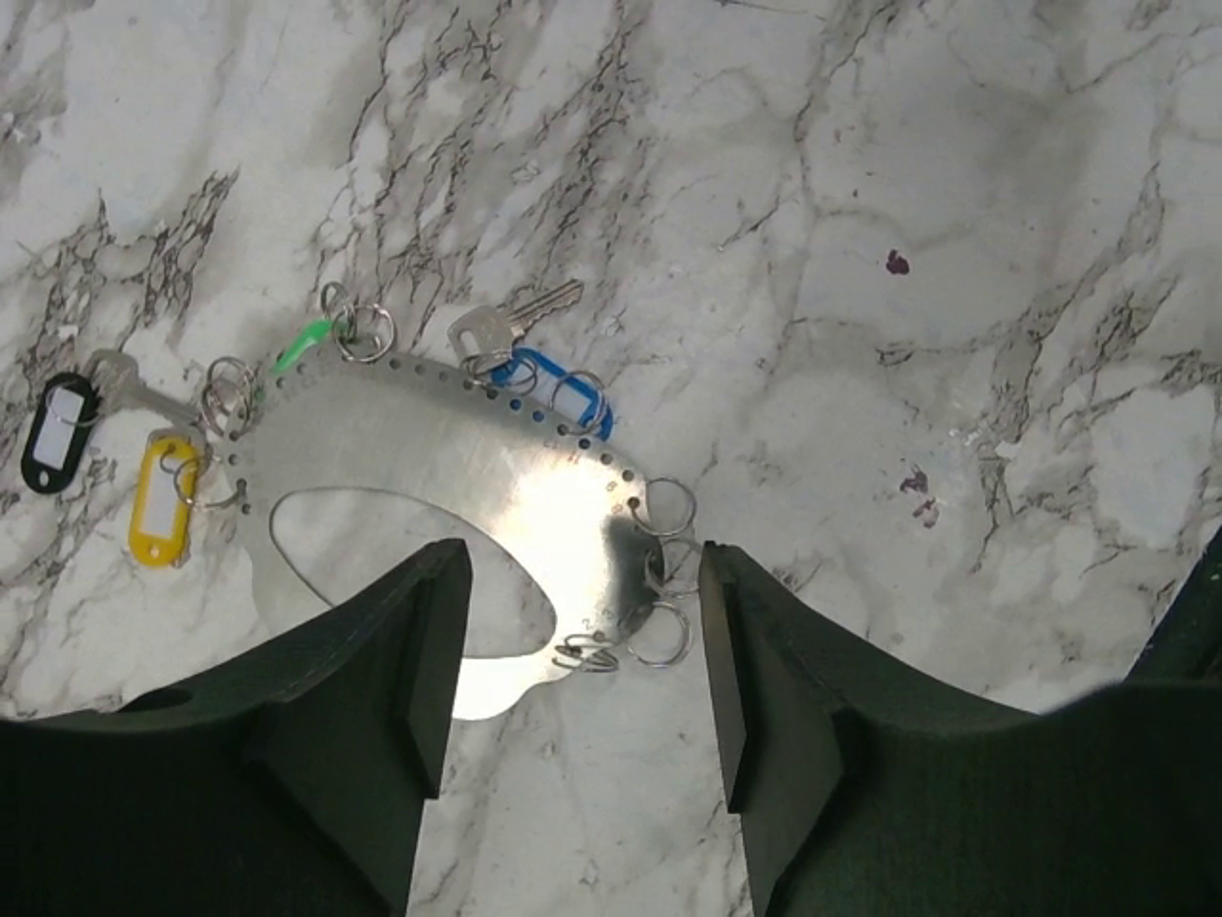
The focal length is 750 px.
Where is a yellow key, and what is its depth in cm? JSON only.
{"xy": [159, 516], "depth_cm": 28.1}
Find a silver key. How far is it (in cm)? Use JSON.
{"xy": [485, 335], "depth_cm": 27.8}
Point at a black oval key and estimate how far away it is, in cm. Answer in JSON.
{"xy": [65, 415], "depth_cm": 28.5}
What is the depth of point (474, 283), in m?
0.281
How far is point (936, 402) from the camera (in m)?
0.263
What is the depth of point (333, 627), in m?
0.098
